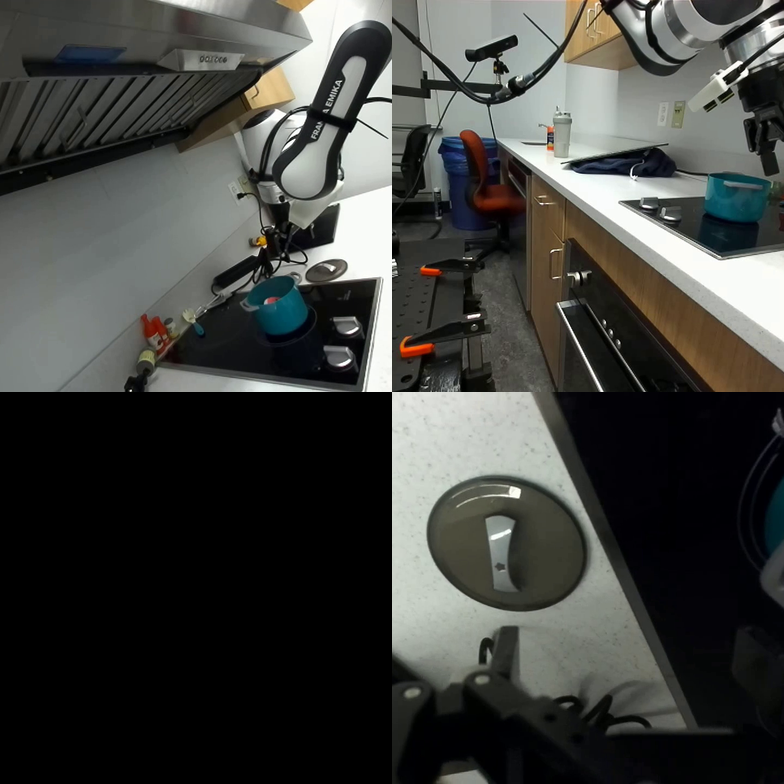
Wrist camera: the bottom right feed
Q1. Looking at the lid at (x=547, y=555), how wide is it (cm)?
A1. I'd estimate 11.1 centimeters.

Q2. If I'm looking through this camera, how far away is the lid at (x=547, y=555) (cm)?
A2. 27.1 centimeters from the camera.

